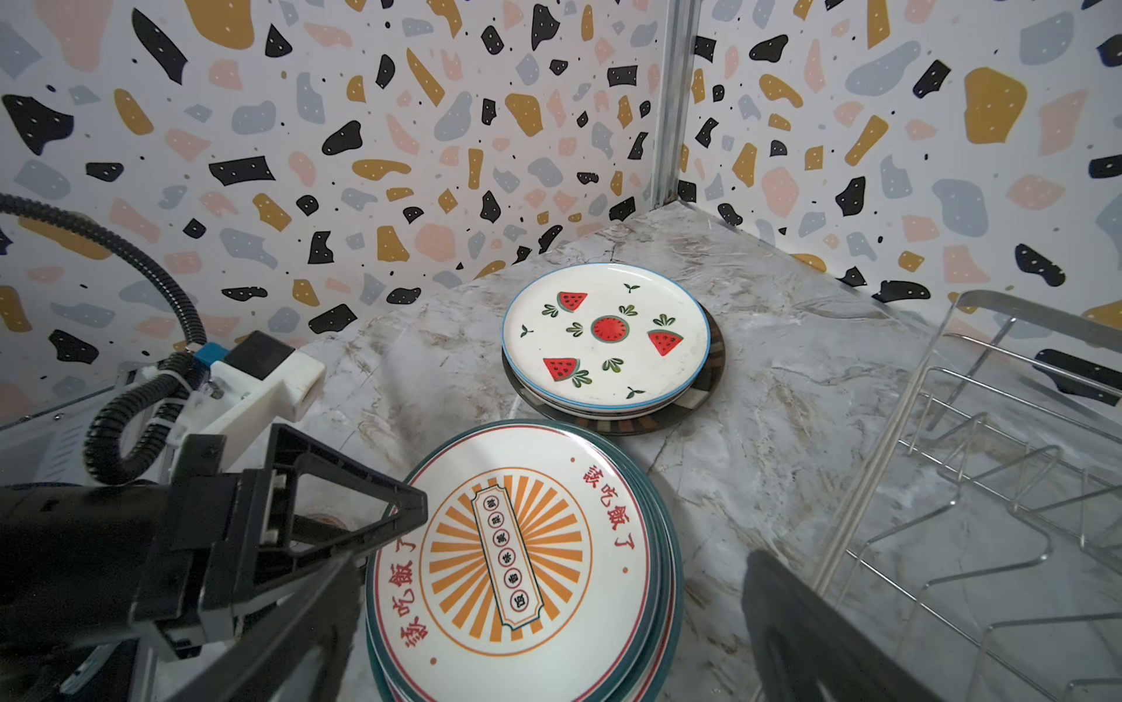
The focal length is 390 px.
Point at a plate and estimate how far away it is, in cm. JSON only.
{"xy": [605, 330], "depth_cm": 40.8}
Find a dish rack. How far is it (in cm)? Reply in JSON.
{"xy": [972, 564], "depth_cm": 26.3}
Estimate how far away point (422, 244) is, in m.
0.565
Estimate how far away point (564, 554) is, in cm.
26.4
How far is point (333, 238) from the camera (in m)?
0.504
